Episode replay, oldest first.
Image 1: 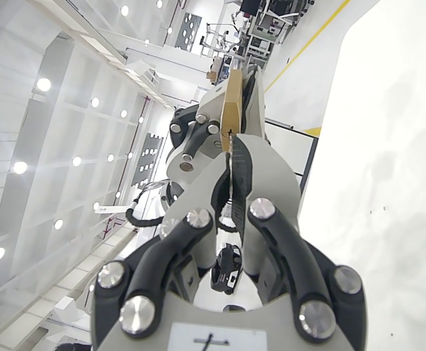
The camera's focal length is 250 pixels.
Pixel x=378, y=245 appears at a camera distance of 28 centimeters.
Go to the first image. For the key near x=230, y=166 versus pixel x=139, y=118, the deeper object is pixel x=139, y=118.
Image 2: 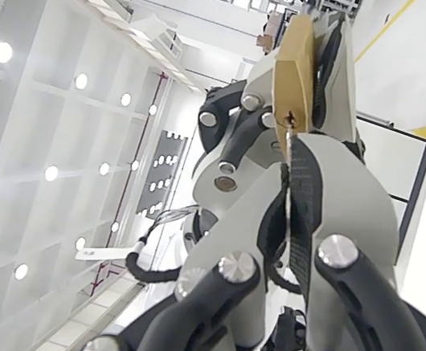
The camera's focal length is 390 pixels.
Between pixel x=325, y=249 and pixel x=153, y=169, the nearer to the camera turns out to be pixel x=325, y=249.
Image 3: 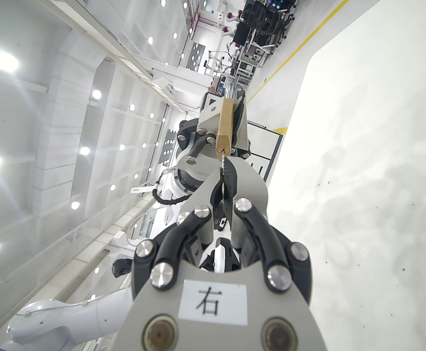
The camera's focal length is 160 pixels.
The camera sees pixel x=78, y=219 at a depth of 369 centimeters.
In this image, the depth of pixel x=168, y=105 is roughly 634 centimeters.
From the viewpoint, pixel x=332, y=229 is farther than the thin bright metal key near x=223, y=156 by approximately 11 centimeters.
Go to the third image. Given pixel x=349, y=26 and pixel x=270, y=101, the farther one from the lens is pixel x=270, y=101.
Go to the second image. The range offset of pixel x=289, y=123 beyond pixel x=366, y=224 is 8 centimeters.
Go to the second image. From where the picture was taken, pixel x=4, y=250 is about 471 centimeters away.
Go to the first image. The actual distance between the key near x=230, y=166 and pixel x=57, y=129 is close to 468 centimeters.
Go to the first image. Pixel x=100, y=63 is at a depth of 442 centimeters.
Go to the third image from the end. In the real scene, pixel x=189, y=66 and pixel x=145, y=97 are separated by 206 centimeters, point to point.
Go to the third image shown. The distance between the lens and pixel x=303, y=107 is 42 centimeters.
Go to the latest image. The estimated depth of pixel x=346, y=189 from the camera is 24 centimeters.
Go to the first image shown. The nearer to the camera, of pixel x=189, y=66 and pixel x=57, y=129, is pixel x=57, y=129.
